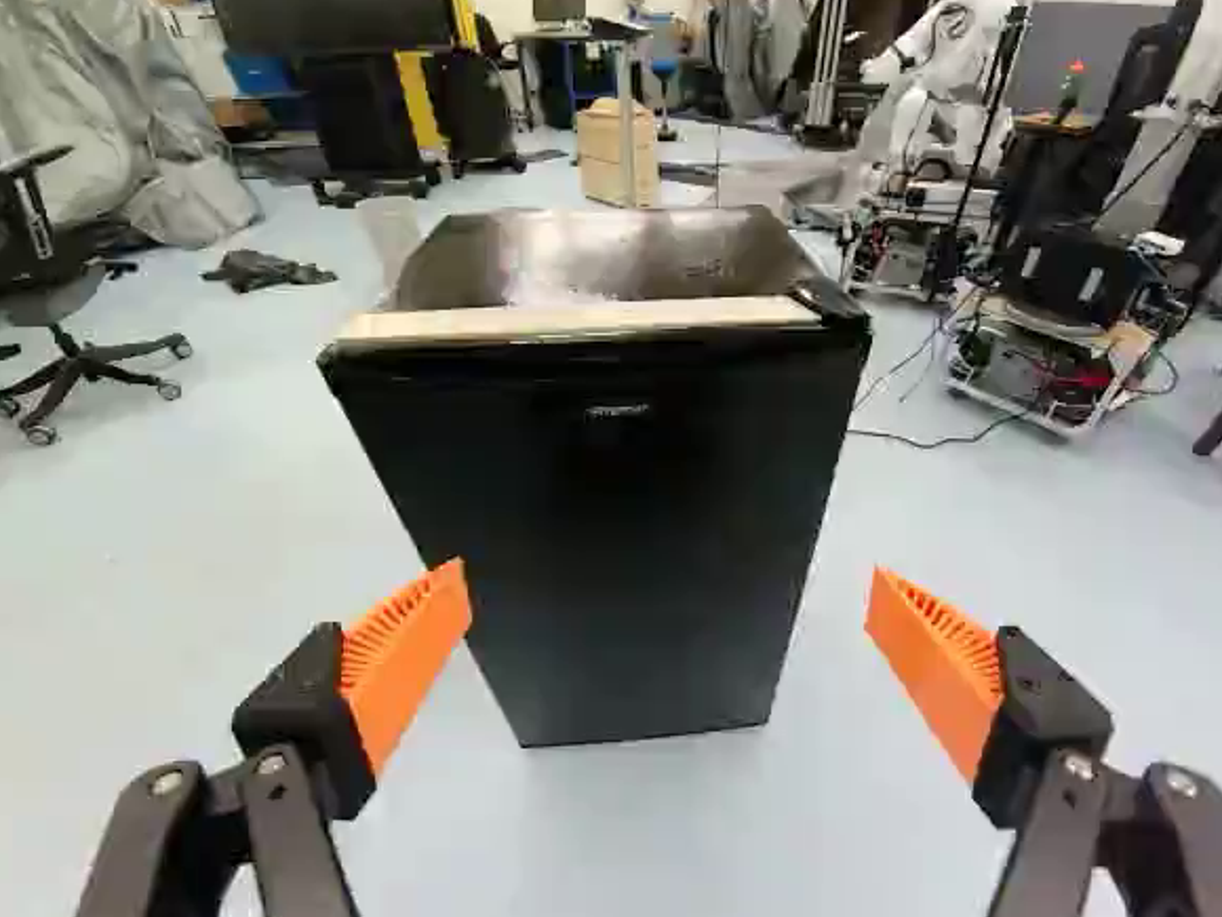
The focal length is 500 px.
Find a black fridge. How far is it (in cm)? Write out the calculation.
Pixel: (609, 528)
Edges: (382, 483), (834, 468)
Apparent size = √((834 - 382)² + (483 - 468)²) = 452 px
Physical size ≈ 46.9 cm
Depth = focal length · physical size / apparent size = 500 · 46.9 / 452 = 51.9 cm
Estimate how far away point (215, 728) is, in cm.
97.8
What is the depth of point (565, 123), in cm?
664.8
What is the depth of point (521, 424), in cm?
46.9
